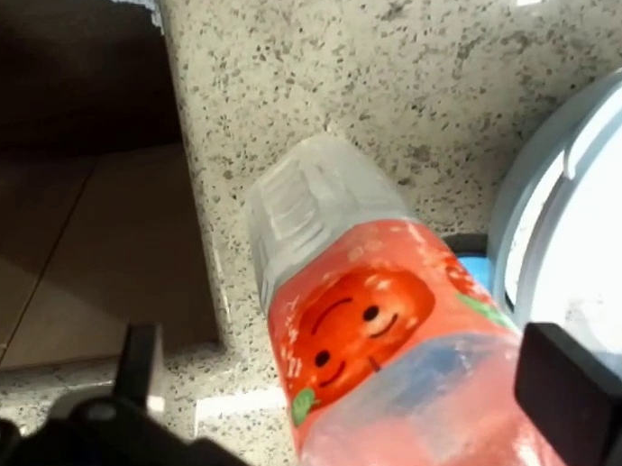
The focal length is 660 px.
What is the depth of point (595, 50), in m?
0.372
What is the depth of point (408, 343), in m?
0.189
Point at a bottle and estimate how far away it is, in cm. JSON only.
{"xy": [395, 340], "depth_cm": 19.2}
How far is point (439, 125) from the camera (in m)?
0.386
